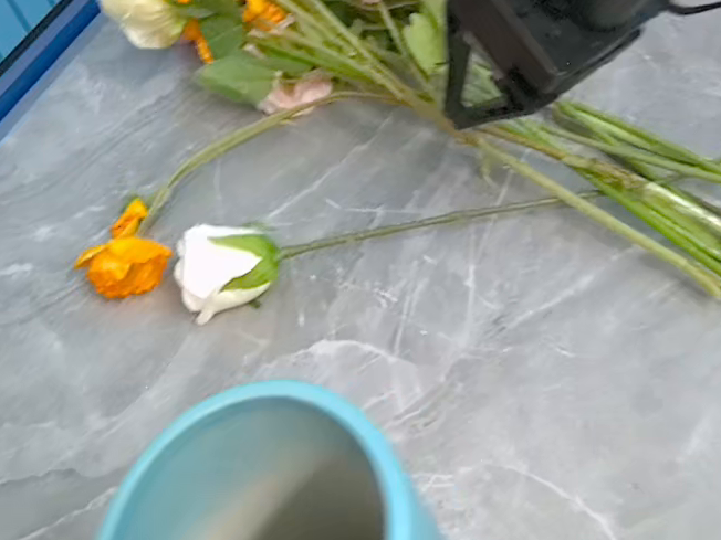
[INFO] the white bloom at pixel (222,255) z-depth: 44 cm.
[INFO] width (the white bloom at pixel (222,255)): 6 cm.
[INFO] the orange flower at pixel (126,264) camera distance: 46 cm.
